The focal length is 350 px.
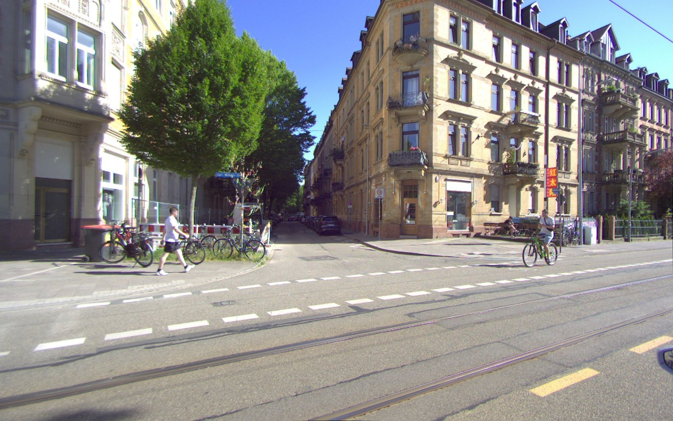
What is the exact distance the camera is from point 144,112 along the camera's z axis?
11.1m

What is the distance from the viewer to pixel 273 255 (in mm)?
12213

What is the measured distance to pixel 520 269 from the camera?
30.0 ft

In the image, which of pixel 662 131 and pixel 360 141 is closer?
pixel 360 141

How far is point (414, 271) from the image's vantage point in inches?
338

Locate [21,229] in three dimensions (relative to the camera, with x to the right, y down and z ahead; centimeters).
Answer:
(-1131, 57, 1231)

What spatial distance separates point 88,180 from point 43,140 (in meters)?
2.00

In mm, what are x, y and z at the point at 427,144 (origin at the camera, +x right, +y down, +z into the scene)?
(5668, -4247, 22250)

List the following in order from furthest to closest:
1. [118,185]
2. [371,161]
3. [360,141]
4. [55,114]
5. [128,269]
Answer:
[360,141] → [371,161] → [118,185] → [55,114] → [128,269]

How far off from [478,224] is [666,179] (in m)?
22.5

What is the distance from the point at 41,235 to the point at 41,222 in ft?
1.57

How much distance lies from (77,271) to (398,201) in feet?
59.9

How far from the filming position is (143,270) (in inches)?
337

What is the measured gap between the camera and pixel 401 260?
1059 cm

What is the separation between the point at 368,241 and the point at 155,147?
11.7m

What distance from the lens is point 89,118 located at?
14.0 m

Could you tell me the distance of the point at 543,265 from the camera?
10015mm

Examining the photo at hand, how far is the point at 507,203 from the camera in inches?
1101

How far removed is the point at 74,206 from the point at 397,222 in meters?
17.2

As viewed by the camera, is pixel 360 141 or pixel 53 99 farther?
pixel 360 141

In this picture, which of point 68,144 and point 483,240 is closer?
point 68,144

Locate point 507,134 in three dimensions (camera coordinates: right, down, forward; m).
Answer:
(12.93, -5.76, 26.51)

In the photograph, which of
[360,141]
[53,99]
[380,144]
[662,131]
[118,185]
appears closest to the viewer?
[53,99]
